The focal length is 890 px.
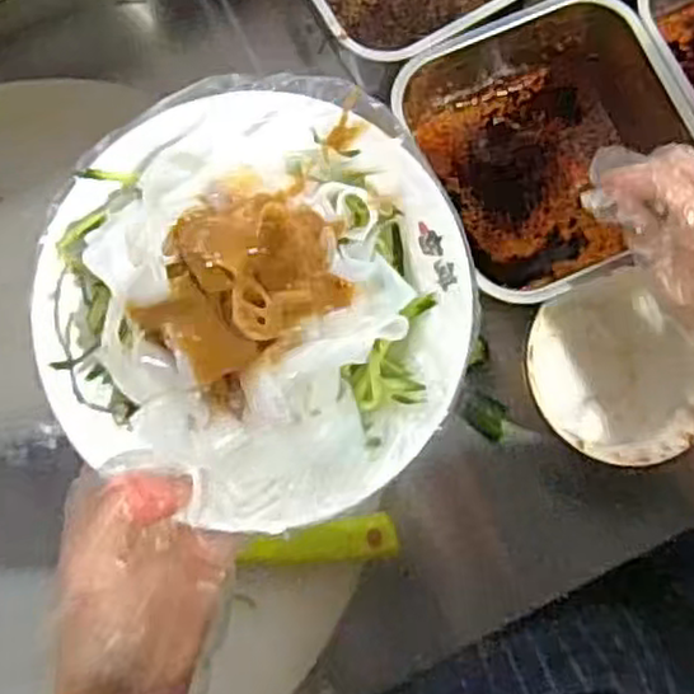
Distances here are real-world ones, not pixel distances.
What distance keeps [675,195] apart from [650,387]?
18.4cm

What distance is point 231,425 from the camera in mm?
380

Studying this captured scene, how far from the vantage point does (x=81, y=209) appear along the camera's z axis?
0.40 metres

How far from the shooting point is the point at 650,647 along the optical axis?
49.7cm

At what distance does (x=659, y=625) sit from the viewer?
0.52 m

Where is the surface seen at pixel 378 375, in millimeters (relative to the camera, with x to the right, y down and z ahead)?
(14, 10, 403)

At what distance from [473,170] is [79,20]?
0.32 metres

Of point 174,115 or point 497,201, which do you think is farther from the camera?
point 497,201

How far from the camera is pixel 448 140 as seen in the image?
57.9 cm

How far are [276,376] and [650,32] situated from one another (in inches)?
12.30

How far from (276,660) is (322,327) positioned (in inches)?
10.99

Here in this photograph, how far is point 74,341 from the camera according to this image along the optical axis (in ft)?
1.32

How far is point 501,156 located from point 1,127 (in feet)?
1.18

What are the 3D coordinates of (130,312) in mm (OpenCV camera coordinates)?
(-87, -16, 364)

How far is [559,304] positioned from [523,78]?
0.507 ft

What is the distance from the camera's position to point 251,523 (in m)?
0.40

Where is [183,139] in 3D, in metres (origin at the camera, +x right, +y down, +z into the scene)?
(-0.076, -0.098, 0.403)

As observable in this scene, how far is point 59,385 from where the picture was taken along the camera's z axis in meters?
0.40

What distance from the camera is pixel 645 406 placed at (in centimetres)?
56.1
